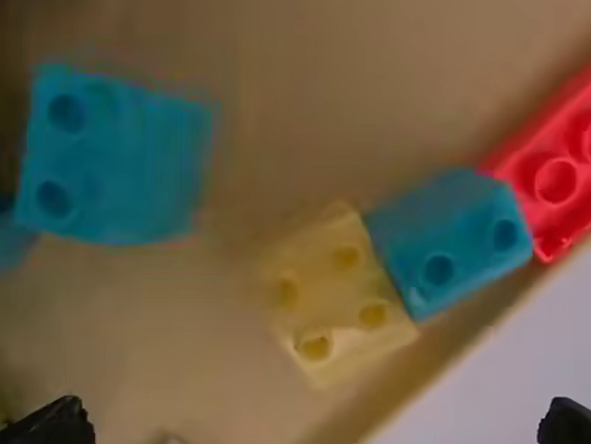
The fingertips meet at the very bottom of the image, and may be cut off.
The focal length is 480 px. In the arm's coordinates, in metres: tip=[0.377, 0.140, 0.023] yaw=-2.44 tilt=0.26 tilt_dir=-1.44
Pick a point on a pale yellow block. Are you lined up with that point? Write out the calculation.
Pale yellow block: pixel (338, 314)
Going straight down, the gripper lands at: (296, 363)
Error right in the picture: about 0.010 m
Error up in the picture: about 0.012 m
Picture right, in the arm's axes = (cos(yaw), sin(yaw)) = (cos(-2.44), sin(-2.44)) = (-0.764, -0.645)
Picture up, in the arm's axes = (-sin(yaw), cos(yaw)) = (0.645, -0.764)
Move = error right * picture right + error up * picture up = 0.010 * (-0.764, -0.645) + 0.012 * (0.645, -0.764) = (0.000, -0.016) m
Target = tip + move = (0.377, 0.140) + (0.000, -0.016) = (0.377, 0.124) m
Distance to move = sqrt(0.000^2 + (-0.016)^2) = 0.016 m
Lined up (within 0.02 m)? 0.016 < 0.02, so yes
